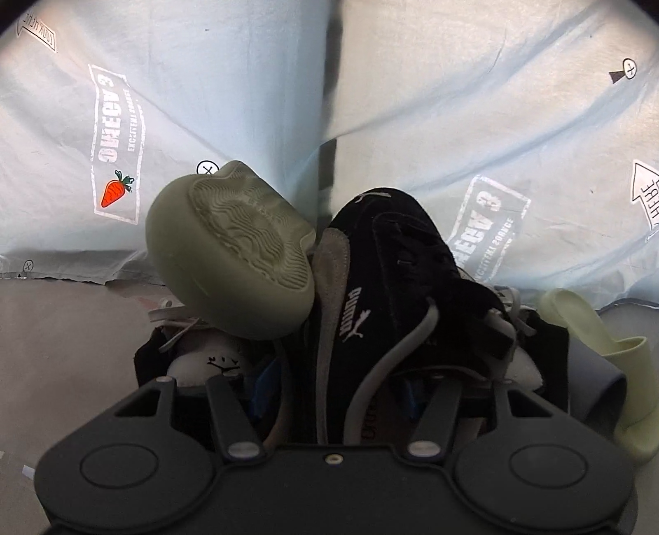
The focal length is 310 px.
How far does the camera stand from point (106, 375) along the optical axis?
235mm

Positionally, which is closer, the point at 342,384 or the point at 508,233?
the point at 342,384

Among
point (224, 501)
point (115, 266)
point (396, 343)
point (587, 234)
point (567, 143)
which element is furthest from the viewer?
point (115, 266)

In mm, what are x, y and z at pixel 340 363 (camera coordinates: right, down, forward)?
(2, 31, 120)

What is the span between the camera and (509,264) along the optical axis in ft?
1.110

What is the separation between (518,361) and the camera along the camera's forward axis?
17.8 cm

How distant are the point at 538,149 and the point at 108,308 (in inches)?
20.67

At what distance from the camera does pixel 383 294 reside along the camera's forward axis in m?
0.121

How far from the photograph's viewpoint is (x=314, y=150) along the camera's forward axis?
27.3cm

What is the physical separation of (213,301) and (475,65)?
0.915ft

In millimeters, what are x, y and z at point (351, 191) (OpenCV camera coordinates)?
(17, -96, 302)

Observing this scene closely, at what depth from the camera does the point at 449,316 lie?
0.110m

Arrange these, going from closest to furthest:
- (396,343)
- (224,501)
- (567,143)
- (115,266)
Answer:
(224,501)
(396,343)
(567,143)
(115,266)

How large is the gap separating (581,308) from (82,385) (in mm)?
574

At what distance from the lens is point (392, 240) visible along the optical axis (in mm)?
148

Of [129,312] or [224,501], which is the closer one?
[224,501]

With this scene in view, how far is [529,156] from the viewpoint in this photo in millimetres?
255

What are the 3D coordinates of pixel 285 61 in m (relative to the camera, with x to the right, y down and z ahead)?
(-0.044, -0.195, 0.212)

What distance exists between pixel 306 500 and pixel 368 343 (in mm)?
72

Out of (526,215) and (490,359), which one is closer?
(490,359)

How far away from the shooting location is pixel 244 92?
0.769ft

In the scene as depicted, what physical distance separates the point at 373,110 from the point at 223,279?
0.708ft

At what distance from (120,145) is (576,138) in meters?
0.523
